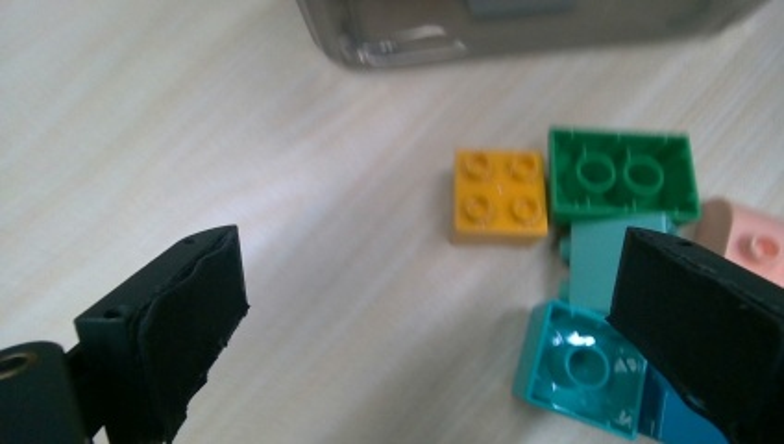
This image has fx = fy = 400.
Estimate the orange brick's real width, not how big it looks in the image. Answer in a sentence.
The width across the orange brick works out to 3.1 cm.
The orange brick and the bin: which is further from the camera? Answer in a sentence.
Of the orange brick and the bin, the camera is farther from the bin.
